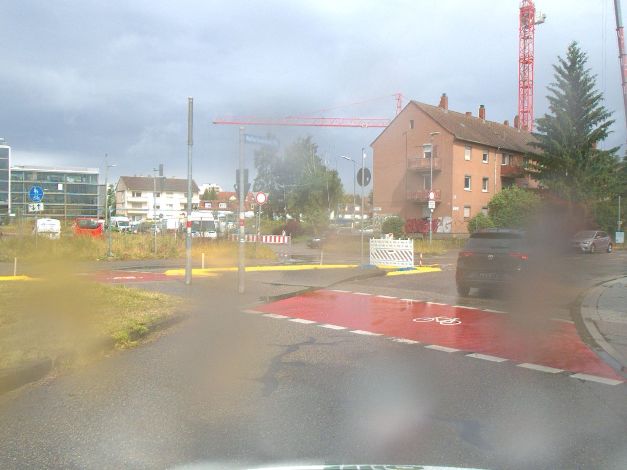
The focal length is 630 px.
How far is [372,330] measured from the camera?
9.50 m

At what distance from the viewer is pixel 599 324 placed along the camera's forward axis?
1049cm

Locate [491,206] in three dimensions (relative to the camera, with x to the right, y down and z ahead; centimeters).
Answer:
(1687, -254, 5916)

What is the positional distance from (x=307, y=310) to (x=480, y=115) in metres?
62.3

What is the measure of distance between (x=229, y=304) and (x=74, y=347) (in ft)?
15.3

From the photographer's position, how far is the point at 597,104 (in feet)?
192

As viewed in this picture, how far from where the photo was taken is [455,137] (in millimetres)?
57490

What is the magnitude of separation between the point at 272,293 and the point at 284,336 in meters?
5.59

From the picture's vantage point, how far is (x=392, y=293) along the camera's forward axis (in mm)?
14902

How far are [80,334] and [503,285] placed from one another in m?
9.01

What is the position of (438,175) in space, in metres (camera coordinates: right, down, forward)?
(11.74, -5.31, 58.80)

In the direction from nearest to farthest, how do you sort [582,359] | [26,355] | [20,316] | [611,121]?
[26,355]
[582,359]
[20,316]
[611,121]

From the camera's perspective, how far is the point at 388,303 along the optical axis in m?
12.7

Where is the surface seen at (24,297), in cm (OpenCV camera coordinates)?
(-527, 108, 1181)

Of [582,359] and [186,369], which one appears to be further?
[582,359]

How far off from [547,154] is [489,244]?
49112mm

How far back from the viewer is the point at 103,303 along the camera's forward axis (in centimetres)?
1095

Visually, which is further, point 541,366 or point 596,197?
point 596,197

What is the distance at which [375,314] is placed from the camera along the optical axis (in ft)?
36.7

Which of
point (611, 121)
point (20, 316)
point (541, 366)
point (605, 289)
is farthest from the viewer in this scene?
point (611, 121)

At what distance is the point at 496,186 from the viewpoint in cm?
6392

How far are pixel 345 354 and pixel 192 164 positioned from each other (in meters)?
9.90
